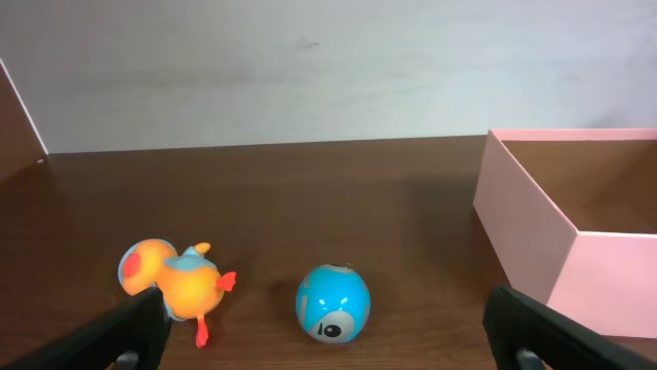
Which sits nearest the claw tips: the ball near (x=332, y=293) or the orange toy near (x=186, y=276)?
The ball
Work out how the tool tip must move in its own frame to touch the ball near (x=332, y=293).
0.002 m right, 0.106 m down, 0.114 m forward
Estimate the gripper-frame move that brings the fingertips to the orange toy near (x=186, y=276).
0.118 m left, 0.115 m down, 0.141 m forward
